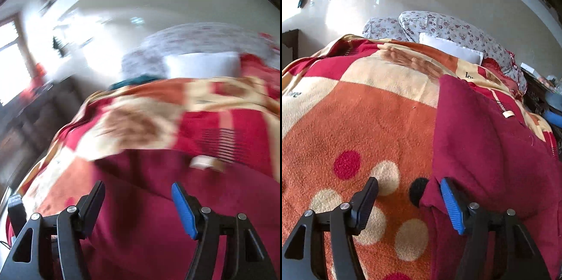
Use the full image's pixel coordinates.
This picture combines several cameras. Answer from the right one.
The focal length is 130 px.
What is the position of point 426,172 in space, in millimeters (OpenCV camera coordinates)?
(5, 35, 141)

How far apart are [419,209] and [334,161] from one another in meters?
0.10

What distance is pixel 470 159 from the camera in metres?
0.13

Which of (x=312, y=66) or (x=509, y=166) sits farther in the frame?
(x=312, y=66)

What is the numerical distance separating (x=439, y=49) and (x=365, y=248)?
0.81 metres

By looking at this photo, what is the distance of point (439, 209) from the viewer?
10.8 centimetres

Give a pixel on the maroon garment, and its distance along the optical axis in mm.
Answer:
(492,151), 132 mm

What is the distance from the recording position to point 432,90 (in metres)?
0.20

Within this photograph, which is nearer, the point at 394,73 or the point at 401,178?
the point at 401,178

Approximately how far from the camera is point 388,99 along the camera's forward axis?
0.17 meters

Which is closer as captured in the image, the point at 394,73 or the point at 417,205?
the point at 417,205

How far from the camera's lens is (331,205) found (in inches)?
3.34

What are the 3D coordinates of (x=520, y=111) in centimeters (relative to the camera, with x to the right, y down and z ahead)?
(36.3, -10.8, 37.5)

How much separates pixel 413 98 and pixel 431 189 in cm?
12.6

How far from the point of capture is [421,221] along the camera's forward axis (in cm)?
10.5

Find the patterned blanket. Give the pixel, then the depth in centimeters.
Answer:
(358,121), 14.8 centimeters

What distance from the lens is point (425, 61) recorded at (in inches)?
11.61

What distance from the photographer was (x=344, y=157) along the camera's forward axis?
0.387ft

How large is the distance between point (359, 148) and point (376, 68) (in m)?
0.15
